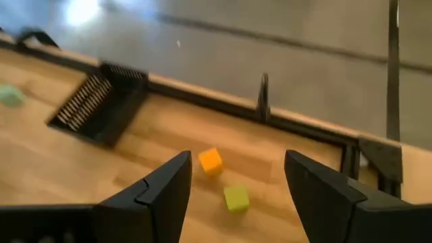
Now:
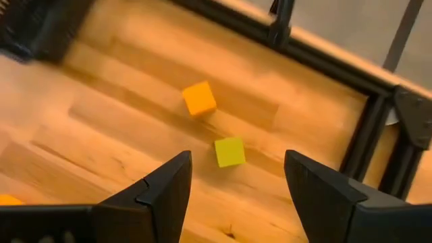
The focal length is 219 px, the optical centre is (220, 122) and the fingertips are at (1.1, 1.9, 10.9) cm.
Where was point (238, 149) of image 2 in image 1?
[243, 193]
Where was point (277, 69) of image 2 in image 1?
[267, 136]
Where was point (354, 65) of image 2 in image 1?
[322, 126]
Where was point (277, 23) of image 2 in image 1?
[259, 106]
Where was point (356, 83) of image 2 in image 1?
[328, 139]
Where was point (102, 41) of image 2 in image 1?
[143, 131]
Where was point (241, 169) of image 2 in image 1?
[249, 215]
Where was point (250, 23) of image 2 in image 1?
[242, 109]
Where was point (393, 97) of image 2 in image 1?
[358, 145]
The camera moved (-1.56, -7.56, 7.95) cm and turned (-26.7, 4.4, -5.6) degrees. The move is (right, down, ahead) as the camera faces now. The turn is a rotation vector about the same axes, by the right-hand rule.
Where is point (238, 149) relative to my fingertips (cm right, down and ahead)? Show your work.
In image 1: (243, 193)
Lens distortion: small
Corrected for the turn = (243, 193) rotated by (26.7, -4.4, 5.6) degrees = (223, 89)
Shift in y = 89 − 149 = -60 px
Pixels from centre = 89 − 122 = -33 px
Depth = (focal length × move down − pixels from centre × move ahead) ÷ shift = (219 × (-7.56) − (-33) × 7.95) ÷ (-60) = (-1655.64 − (-262.35)) ÷ (-60) = -1393.29 ÷ (-60) = 23.2 cm
Right of the camera = (x − centre x) × depth ÷ focal length = (238 − 220) × 23.2 ÷ 219 = 1.9 cm
Down from the camera = (y − centre y) × depth ÷ focal length = (149 − 122) × 23.2 ÷ 219 = 2.9 cm
Offset = (right, down, depth) − fingertips = (1.9, 2.9, 23.2) − (1.1, 1.9, 10.9) = (0.8, 1.0, 12.3) cm
Is that point where the fingertips would close? no
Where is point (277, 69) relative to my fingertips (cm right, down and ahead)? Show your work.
In image 1: (267, 136)
Lens distortion: small
Corrected for the turn = (267, 136) rotated by (26.7, -4.4, 5.6) degrees = (256, 34)
Shift in y = 34 − 69 = -35 px
Pixels from centre = 34 − 122 = -88 px
Depth = (focal length × move down − pixels from centre × move ahead) ÷ shift = (219 × (-7.56) − (-88) × 7.95) ÷ (-35) = (-1655.64 − (-699.6)) ÷ (-35) = -956.04 ÷ (-35) = 27.3 cm
Right of the camera = (x − centre x) × depth ÷ focal length = (277 − 220) × 27.3 ÷ 219 = 7.1 cm
Down from the camera = (y − centre y) × depth ÷ focal length = (69 − 122) × 27.3 ÷ 219 = -6.6 cm
Offset = (right, down, depth) − fingertips = (7.1, -6.6, 27.3) − (1.1, 1.9, 10.9) = (6.0, -8.5, 16.4) cm
Is that point where the fingertips would close? no
